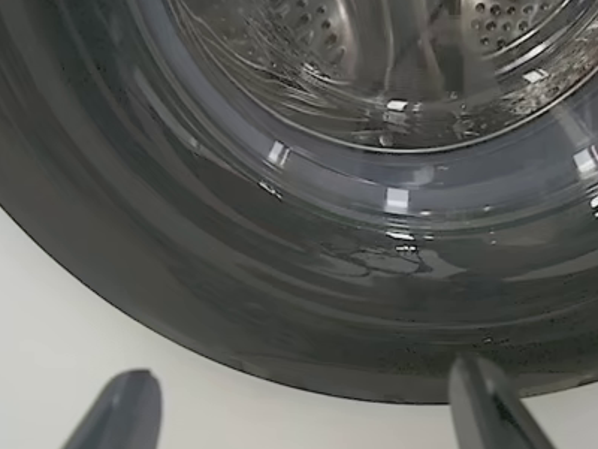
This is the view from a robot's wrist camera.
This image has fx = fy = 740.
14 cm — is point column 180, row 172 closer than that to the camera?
Nope.
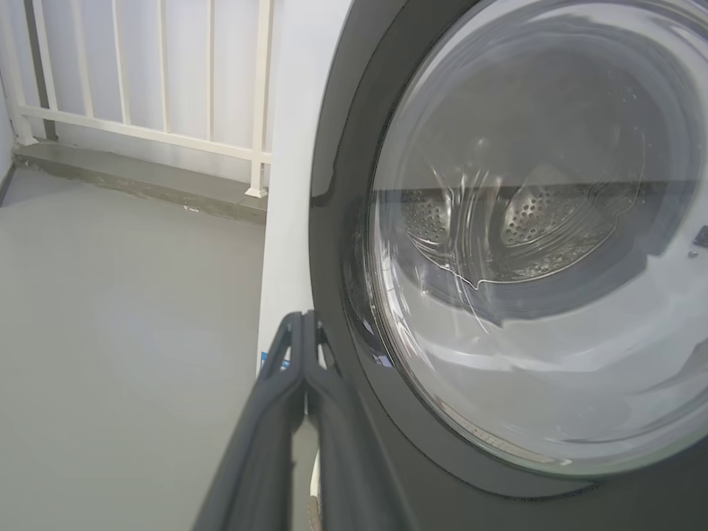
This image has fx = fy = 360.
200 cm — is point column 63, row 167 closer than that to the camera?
Yep.
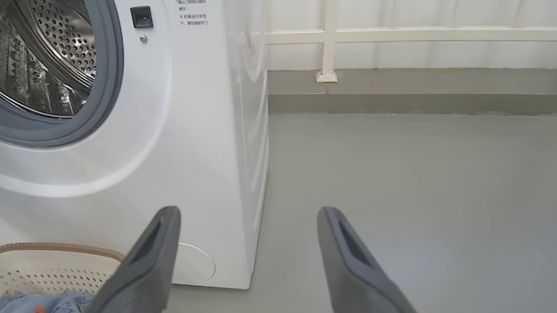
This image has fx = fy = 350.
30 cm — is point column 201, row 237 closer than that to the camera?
Nope.
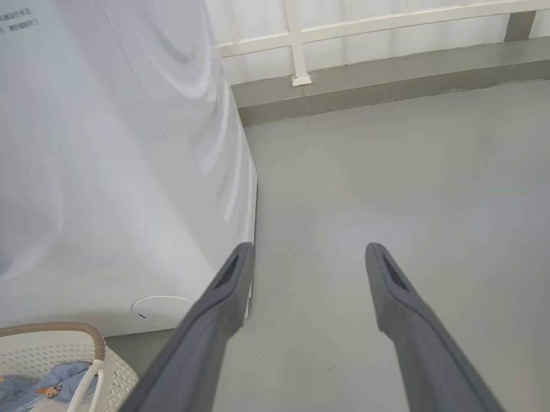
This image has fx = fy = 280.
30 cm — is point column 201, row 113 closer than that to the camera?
Nope.
